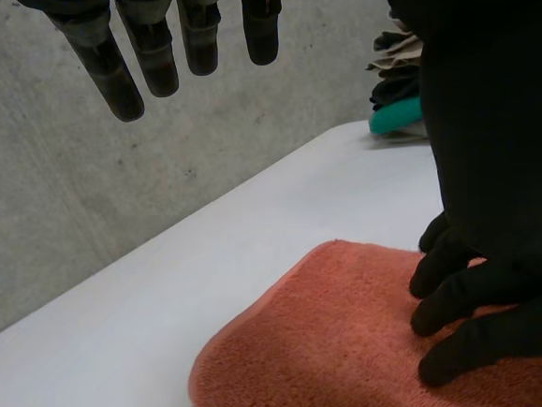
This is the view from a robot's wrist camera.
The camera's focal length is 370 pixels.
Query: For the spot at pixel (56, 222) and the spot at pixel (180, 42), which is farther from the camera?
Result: the spot at pixel (180, 42)
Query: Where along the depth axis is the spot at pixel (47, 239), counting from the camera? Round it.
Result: ~59 centimetres
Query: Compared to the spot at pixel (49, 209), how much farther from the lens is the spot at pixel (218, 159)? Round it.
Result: ~18 centimetres
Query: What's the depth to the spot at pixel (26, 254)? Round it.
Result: ~58 centimetres
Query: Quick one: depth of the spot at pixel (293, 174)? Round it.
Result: ~71 centimetres
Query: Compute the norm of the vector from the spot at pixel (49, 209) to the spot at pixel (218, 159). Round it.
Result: ~32 centimetres
